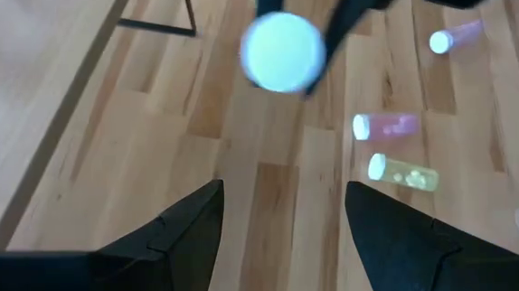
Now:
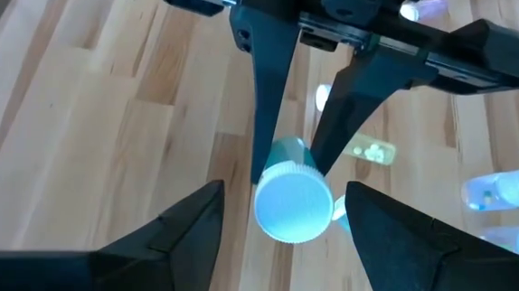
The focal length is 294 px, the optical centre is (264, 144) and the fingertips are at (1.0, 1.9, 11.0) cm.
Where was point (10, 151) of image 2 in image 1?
[82, 184]
